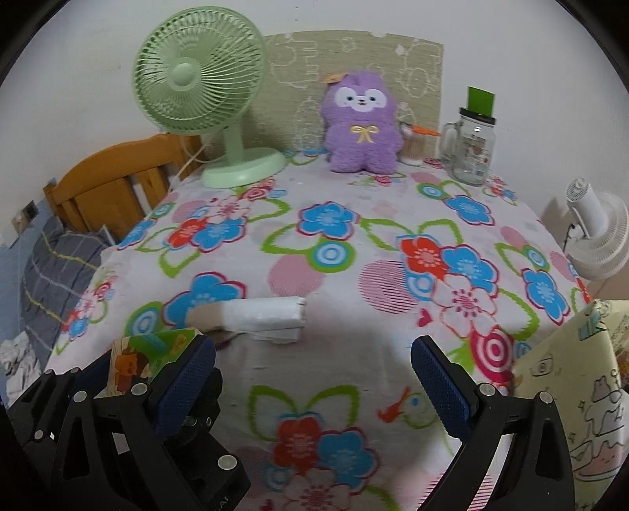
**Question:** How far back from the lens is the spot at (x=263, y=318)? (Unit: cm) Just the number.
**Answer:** 17.2

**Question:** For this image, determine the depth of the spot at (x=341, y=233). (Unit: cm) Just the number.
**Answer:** 26.9

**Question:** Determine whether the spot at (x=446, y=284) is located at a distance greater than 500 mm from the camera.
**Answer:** no

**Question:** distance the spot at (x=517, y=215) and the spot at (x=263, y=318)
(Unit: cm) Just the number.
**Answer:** 42.3

